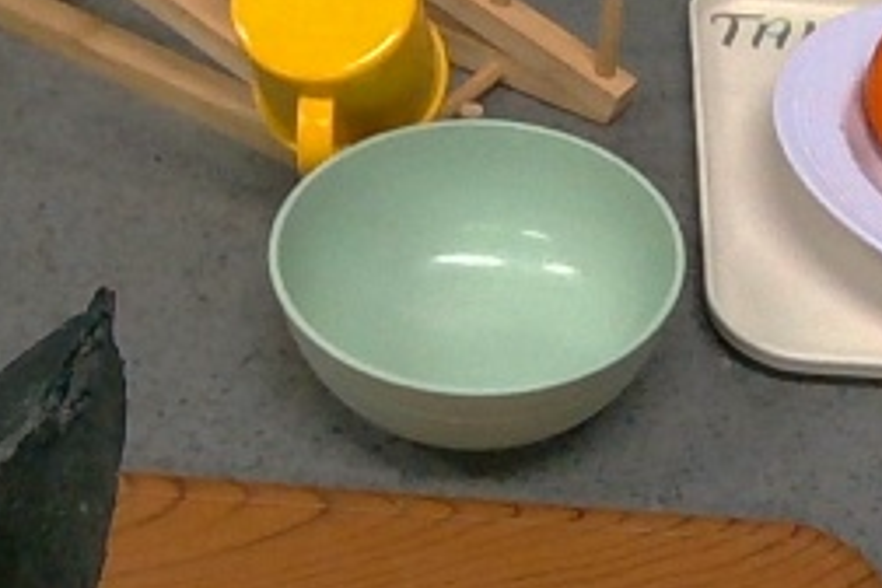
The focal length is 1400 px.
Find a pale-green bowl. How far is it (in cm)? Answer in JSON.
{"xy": [477, 274], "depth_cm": 52.1}
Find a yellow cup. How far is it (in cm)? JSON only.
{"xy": [330, 19], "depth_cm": 49.8}
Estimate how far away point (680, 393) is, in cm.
49.0
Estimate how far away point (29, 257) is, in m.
0.531
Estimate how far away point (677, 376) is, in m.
0.497
